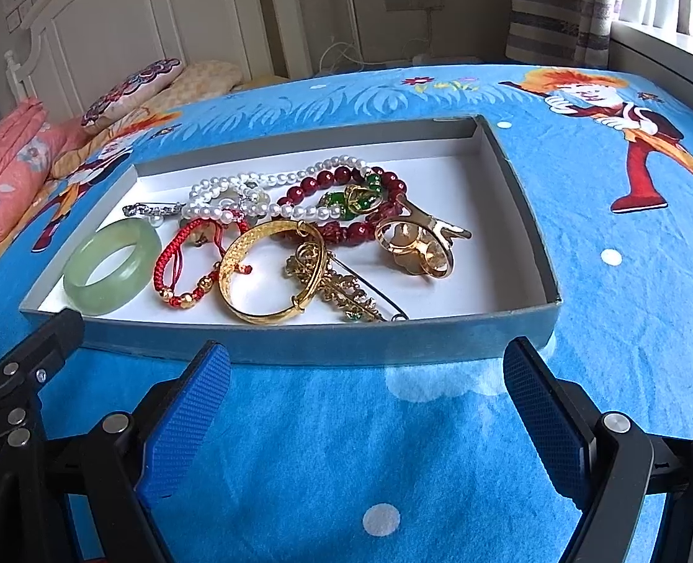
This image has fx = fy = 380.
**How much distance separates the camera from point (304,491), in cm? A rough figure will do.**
12

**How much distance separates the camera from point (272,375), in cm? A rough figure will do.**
16

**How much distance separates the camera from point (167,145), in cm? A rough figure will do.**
39

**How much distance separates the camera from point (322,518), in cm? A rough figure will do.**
11

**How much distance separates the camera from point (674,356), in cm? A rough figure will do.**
12

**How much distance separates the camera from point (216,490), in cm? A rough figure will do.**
13

